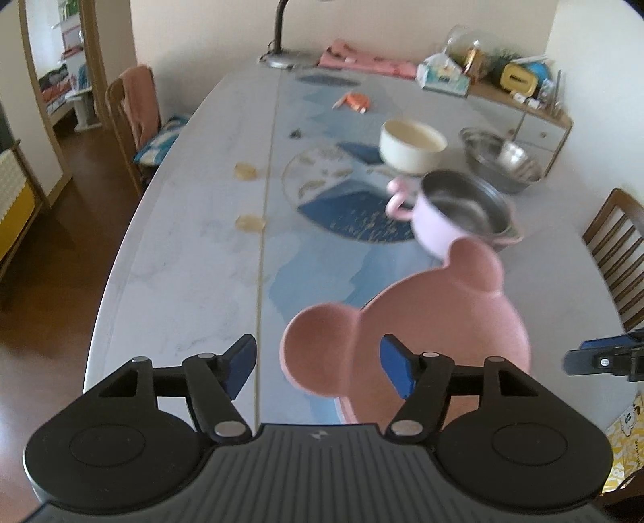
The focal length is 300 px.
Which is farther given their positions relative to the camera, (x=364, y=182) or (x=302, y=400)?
(x=364, y=182)

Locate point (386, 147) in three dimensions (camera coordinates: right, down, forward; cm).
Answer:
(10.9, -19.7, 45.8)

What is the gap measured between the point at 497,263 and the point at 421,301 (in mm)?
108

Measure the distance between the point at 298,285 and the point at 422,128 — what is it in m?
0.380

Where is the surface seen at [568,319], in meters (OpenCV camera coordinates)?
(0.358, 0.073, 0.319)

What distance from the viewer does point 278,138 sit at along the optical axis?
0.513m

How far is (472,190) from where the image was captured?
1.211 feet

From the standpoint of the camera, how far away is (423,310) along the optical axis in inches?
10.57

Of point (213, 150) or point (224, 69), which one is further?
point (224, 69)

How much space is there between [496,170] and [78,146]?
3.079m

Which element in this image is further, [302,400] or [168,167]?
[168,167]

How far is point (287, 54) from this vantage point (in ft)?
2.801

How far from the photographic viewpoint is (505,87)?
3.061 feet

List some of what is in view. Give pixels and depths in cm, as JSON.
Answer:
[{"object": "long marble table", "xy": [181, 257], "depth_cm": 33.3}]

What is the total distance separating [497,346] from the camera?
0.259 metres

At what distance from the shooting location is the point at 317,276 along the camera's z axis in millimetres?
332

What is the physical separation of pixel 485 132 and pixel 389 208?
14.52 inches

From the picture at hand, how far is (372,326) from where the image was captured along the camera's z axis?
9.47 inches
